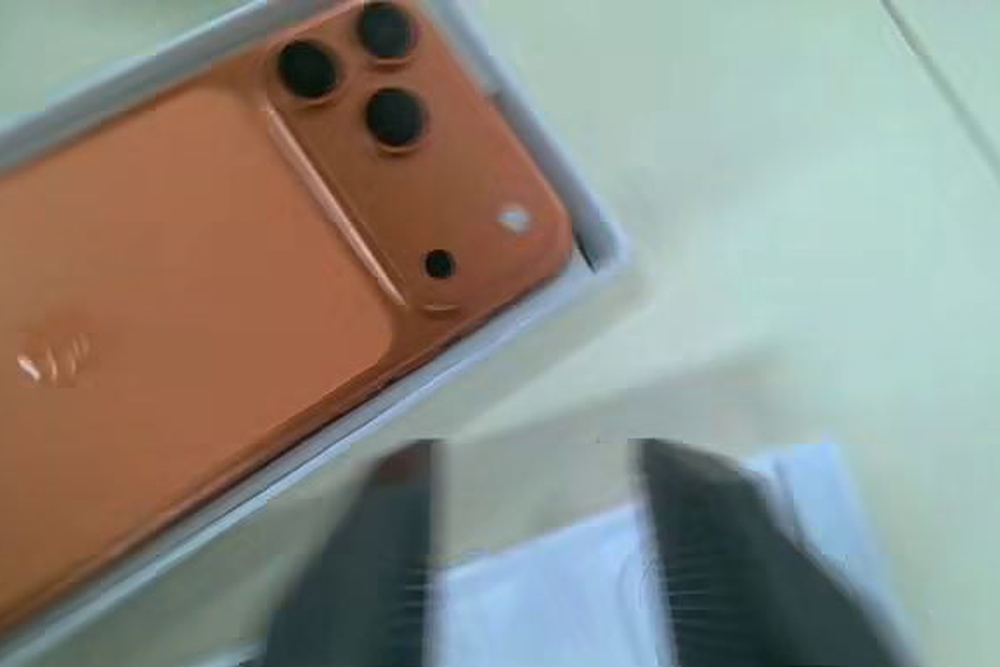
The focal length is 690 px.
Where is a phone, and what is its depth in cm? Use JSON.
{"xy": [368, 163], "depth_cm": 15.4}
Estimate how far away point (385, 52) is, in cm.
15.7
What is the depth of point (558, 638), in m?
0.160
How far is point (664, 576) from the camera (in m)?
0.087
